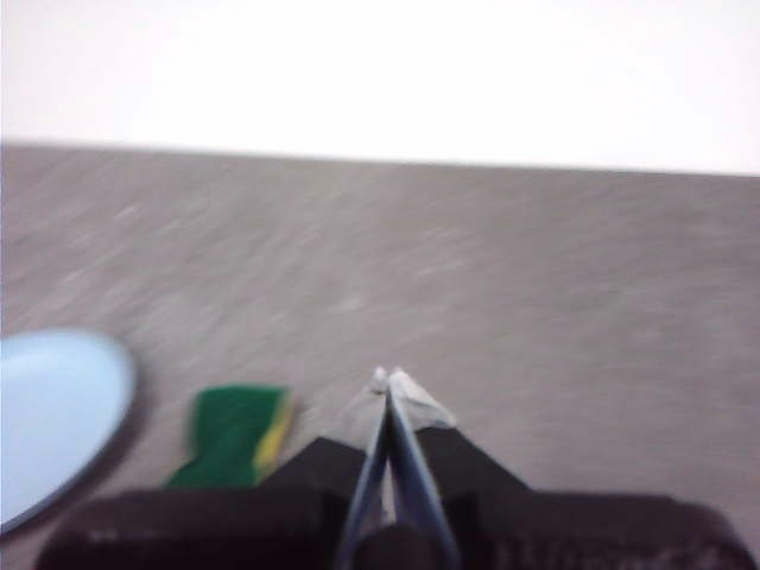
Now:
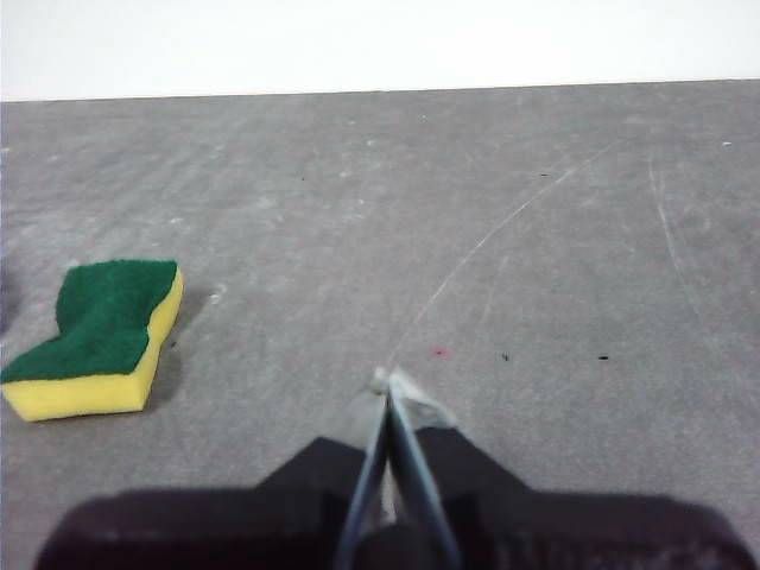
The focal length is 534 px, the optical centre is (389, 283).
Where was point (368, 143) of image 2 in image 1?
[447, 230]
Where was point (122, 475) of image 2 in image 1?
out of view
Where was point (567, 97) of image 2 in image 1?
[643, 185]
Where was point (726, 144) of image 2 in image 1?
out of view
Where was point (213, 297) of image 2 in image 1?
[310, 412]
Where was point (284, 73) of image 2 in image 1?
[371, 141]
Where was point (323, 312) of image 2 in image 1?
hidden
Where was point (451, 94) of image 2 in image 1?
[528, 171]
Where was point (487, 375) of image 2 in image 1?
hidden
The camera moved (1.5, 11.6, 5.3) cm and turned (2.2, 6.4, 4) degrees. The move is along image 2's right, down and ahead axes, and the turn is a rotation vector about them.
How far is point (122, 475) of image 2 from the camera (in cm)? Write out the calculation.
Same point in image 1: out of view, so can't triangulate
Depth: about 25.0 cm
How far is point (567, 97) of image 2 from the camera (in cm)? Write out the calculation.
Same point in image 1: (643, 185)
Lens distortion: small
With the camera's turn undone = (643, 185) rotated by (-2.2, -6.4, -4) degrees = (566, 195)
Shift in y = 195 - 97 = 98 px
Pixels from centre = 195 - 283 = -88 px
Depth = (focal length * move down - pixels from centre * move ahead) / shift = (534 * 11.6 - (-88) * 5.3) / 98 = (6194.4 - (-466.4)) / 98 = 6660.8 / 98 = 68.0 cm
